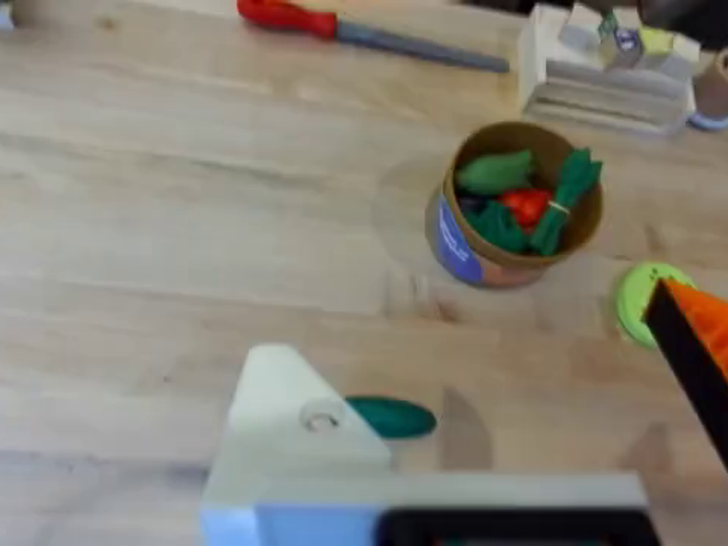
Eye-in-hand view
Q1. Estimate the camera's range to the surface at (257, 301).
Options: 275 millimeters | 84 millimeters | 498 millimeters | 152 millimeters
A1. 498 millimeters

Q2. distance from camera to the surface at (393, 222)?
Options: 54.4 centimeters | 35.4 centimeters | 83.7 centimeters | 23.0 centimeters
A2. 54.4 centimeters

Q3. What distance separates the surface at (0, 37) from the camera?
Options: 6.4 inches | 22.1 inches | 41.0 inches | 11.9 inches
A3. 22.1 inches

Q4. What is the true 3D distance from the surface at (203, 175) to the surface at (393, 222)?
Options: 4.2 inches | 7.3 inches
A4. 7.3 inches

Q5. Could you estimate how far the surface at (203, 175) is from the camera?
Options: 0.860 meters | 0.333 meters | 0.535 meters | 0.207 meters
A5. 0.535 meters

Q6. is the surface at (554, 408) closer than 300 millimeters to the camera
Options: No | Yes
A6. No

